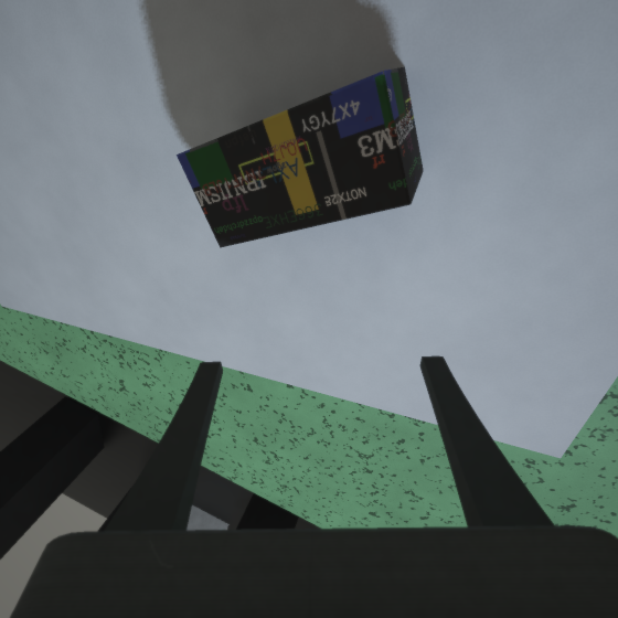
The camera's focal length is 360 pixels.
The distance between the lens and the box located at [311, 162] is 12 cm.
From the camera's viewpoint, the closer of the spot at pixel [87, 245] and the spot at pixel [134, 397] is the spot at pixel [87, 245].
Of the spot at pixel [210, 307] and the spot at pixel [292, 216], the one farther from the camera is the spot at pixel [210, 307].
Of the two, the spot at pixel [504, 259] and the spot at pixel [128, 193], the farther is the spot at pixel [128, 193].
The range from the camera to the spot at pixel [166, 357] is 30 cm.
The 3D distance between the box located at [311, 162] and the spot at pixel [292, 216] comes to 2 cm.
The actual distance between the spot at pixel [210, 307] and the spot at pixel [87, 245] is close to 10 cm.
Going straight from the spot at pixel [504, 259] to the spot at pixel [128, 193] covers 21 cm.
